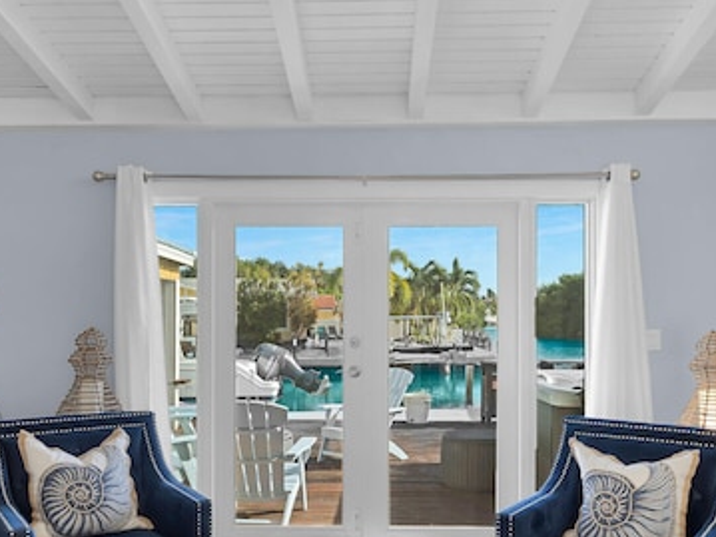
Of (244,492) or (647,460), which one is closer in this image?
(647,460)

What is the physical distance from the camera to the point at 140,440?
9.77 ft

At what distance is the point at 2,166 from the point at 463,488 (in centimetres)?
306

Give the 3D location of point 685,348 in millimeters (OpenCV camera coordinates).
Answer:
(1748, 430, 3783)

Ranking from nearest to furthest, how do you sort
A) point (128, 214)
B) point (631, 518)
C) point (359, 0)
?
point (631, 518) < point (359, 0) < point (128, 214)

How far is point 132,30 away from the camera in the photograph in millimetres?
3161

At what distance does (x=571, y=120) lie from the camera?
377cm

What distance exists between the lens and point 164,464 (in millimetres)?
2979

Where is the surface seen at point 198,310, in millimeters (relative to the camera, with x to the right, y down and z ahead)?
(-875, 234, 3882)

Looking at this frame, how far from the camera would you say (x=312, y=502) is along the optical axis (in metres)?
3.82

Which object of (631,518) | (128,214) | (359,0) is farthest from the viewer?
(128,214)

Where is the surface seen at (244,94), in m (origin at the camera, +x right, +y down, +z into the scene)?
(-0.60, -0.90, 3.78)

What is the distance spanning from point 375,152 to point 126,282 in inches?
58.1

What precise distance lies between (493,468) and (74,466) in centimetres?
220

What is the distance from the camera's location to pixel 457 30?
3151mm

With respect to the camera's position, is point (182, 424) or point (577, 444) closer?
point (577, 444)

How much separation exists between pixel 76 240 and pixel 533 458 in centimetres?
274

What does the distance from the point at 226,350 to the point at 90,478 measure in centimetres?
128

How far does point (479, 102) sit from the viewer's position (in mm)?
3772

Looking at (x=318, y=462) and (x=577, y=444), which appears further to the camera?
(x=318, y=462)

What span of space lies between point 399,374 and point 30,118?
237cm

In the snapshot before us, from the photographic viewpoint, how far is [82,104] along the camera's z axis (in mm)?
3630

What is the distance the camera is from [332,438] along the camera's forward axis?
12.6 ft
